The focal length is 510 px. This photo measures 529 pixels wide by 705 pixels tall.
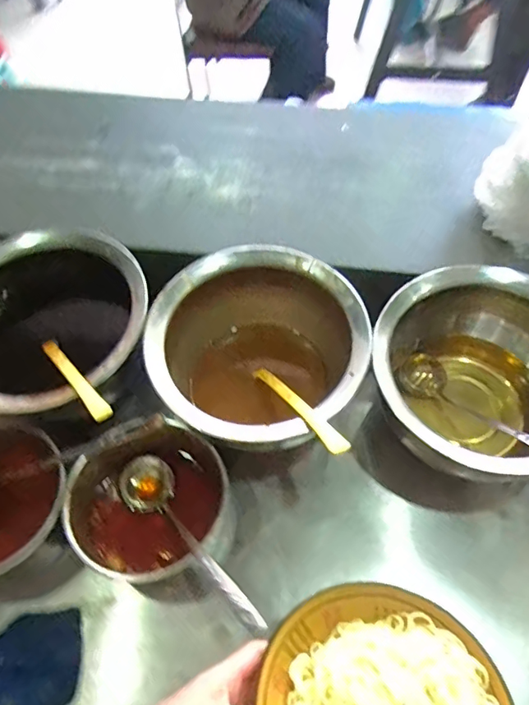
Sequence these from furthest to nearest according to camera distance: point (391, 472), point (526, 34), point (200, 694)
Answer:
point (526, 34) > point (391, 472) > point (200, 694)

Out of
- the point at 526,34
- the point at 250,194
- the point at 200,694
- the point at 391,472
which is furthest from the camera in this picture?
the point at 526,34

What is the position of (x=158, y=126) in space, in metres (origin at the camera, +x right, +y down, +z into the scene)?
(-0.165, -0.354, 0.805)

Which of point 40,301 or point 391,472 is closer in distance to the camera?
point 391,472

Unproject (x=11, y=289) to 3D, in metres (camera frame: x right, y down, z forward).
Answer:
(-0.352, -0.087, 0.714)

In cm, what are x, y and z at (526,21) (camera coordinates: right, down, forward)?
(89.3, -112.8, 175.5)

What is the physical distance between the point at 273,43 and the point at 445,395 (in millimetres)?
1636

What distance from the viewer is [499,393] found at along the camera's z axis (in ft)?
2.178

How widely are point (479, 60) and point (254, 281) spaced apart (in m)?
1.857

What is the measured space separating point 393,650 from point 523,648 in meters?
0.271

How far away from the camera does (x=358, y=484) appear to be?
65.3 centimetres

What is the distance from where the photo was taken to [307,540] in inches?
24.53

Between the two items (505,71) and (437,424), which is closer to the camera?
(437,424)

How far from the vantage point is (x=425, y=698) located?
342 millimetres

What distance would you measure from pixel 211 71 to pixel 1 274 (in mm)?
1623

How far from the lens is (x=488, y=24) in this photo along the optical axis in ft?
6.263

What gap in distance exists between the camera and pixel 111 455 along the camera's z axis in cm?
58.1

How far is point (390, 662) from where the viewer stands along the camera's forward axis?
1.201ft

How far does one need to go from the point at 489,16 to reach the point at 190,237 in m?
1.861

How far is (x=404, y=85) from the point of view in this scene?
178.8cm

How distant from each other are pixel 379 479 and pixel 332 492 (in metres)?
0.064

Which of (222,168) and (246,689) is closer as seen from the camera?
(246,689)

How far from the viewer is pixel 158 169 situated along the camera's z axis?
2.478ft
